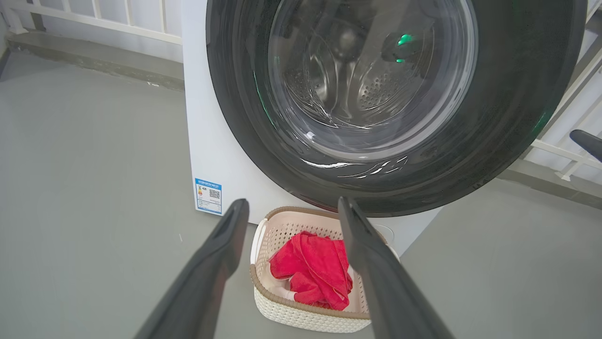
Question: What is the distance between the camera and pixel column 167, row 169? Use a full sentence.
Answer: Along the camera's viewing axis, pixel column 167, row 169 is 735 mm out.

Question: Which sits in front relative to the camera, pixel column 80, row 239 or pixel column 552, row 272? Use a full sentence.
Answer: Of pixel column 80, row 239 and pixel column 552, row 272, the camera is closer to pixel column 80, row 239.

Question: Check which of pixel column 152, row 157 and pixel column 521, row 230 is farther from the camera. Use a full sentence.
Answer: Between pixel column 152, row 157 and pixel column 521, row 230, the greater distance from the camera belongs to pixel column 521, row 230.

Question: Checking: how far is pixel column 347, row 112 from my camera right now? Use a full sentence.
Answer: In camera coordinates, pixel column 347, row 112 has a depth of 442 mm.

